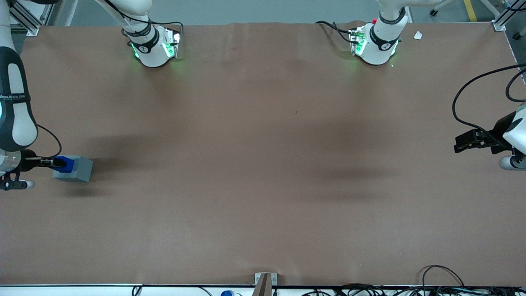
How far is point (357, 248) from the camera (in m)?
0.993
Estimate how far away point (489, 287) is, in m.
0.935
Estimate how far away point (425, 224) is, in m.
1.019
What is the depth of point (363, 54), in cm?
126.4
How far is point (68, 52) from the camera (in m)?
1.336
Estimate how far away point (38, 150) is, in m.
1.156
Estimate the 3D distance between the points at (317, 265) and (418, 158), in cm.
59.7
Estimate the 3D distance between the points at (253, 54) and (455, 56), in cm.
95.6
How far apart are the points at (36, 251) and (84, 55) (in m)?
0.904
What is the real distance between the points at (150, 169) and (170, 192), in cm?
13.1
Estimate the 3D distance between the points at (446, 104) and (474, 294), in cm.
75.3
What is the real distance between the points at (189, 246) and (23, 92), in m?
0.690
